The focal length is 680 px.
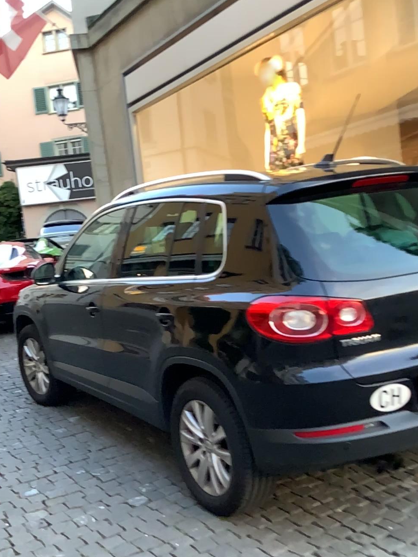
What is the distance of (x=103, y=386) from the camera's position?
438 cm

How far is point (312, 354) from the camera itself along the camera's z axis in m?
2.84

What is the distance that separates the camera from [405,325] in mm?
2925

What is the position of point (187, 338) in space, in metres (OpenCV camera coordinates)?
(-0.11, 0.29, 3.31)

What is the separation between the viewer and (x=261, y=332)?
287 cm

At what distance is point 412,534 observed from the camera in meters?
2.93

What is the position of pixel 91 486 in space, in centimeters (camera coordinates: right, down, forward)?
(-65, 114, 370)

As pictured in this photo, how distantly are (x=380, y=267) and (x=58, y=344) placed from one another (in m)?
2.68

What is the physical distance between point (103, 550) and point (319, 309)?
1413 mm

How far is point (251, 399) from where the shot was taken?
114 inches

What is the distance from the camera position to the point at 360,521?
3070 mm

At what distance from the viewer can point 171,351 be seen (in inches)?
136

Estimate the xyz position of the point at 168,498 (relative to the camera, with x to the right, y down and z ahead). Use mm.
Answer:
(-210, 1136, 3467)

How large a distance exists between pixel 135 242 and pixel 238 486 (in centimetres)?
158

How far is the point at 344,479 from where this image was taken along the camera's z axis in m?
3.52
